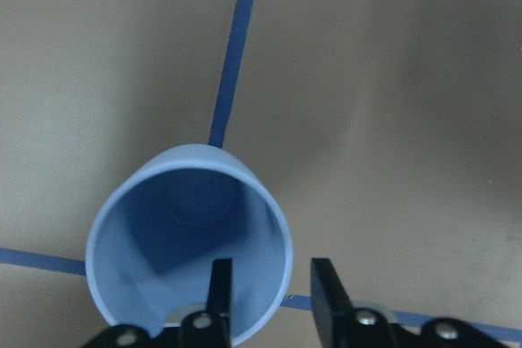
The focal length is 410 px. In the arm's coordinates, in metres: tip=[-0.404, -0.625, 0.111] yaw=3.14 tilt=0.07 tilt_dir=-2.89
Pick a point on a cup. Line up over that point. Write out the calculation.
Cup: pixel (194, 207)
Spot straight below the gripper: (269, 279)
Offset right in the image ≈ -0.035 m
Offset up in the image ≈ 0.004 m
Image right, in the arm's axes = (cos(yaw), sin(yaw)) = (cos(3.14), sin(3.14)) = (-1.000, 0.002)
Image up, in the arm's axes = (-sin(yaw), cos(yaw)) = (-0.002, -1.000)
Move = offset right × image right + offset up × image up = -0.035 × (-1.000, 0.002) + 0.004 × (-0.002, -1.000) = (0.035, -0.004) m
Goal = tip + move = (-0.404, -0.625) + (0.035, -0.004) = (-0.369, -0.629) m
Length of the move = √(0.035² + (-0.004)²) = 0.035 m
Lined up to begin with (within 0.02 m)? 0.035 ≥ 0.02, so no
